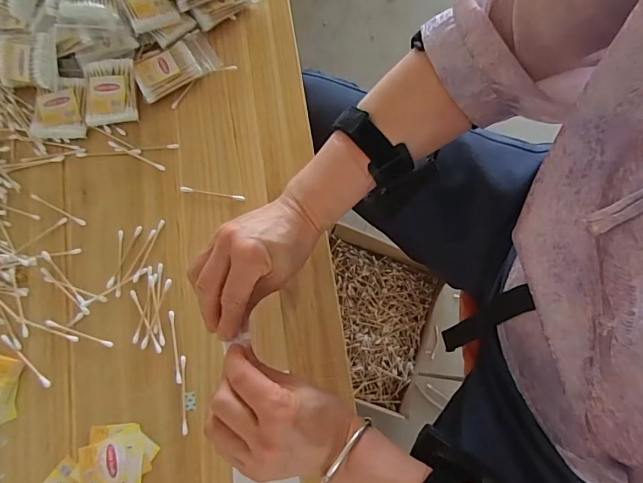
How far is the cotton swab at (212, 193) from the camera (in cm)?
47.5
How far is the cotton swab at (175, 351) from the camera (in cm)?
43.1
